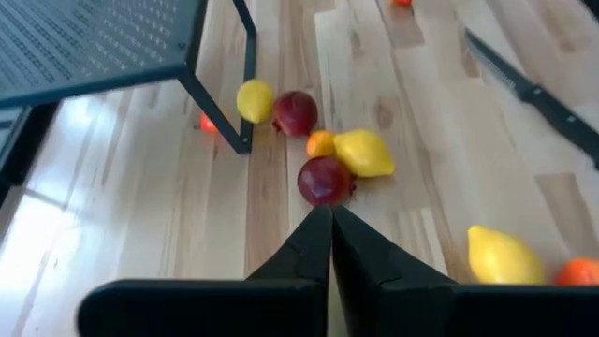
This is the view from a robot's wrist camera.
Prompt: Is the lemon sitting left or right of the fingertips?
Response: left

Prompt: Would the tool's pointing direction hit within 32 millimetres of the apple? Yes or no?
Response: no

Prompt: End effector frame, image vertical: up or down toward the lemon?
Response: up

Prompt: How far does the TCP still need to travel forward to reach the level of the apple?
Response: about 153 millimetres

Prompt: By how much should the gripper move forward to bring its tips level with the lemon?
Response: about 244 millimetres

